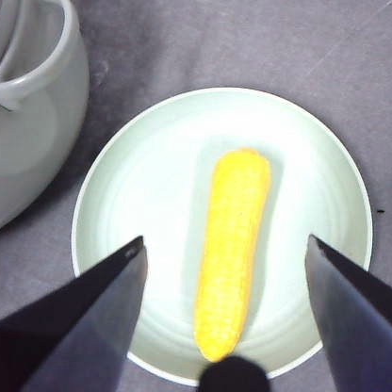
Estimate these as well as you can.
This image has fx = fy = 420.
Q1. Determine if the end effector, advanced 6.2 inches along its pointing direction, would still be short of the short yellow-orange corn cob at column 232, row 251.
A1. no

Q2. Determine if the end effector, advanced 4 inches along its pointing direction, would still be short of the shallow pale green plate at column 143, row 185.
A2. yes

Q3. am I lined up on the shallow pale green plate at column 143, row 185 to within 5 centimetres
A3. no

